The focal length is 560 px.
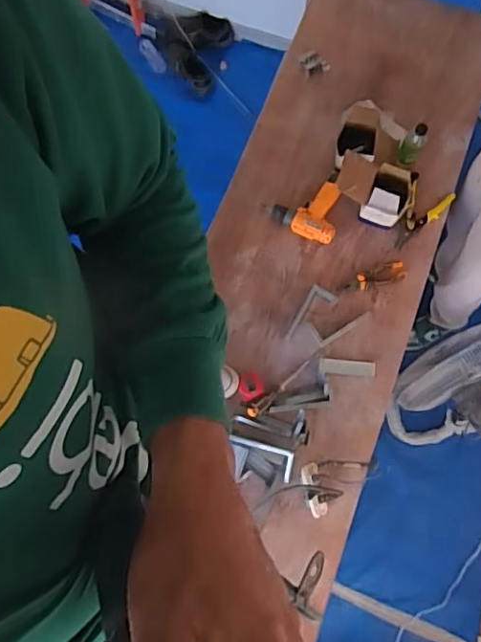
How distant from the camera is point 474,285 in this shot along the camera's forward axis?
155.3cm

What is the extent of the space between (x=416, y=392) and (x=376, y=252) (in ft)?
1.705

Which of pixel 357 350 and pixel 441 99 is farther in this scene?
pixel 441 99

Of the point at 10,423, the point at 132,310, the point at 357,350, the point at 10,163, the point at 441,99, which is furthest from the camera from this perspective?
the point at 441,99

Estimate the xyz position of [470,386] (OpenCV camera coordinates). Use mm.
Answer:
(702, 192, 1732)

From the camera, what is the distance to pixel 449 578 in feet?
6.304

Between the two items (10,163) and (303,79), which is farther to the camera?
(303,79)

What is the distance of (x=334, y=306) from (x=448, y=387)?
545 mm

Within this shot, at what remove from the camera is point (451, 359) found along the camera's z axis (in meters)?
1.676

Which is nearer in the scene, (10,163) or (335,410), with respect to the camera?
(10,163)

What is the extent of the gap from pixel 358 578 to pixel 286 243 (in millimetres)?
1207

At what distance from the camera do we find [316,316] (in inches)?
57.50

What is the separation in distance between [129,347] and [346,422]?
1.180 meters

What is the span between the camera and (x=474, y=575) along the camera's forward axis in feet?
6.231

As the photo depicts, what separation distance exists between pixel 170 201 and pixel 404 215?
4.072 ft

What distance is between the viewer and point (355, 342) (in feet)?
4.693

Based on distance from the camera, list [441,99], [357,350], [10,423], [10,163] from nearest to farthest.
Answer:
[10,163] → [10,423] → [357,350] → [441,99]

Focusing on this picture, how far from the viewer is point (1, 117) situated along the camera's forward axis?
0.634ft

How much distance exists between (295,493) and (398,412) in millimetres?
846

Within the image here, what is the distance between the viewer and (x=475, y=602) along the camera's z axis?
1897 mm

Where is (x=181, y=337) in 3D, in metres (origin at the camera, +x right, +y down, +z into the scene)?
(-0.035, 0.008, 0.335)

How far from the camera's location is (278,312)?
146.7cm

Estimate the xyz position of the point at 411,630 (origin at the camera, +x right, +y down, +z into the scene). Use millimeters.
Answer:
(552, 980, 1931)
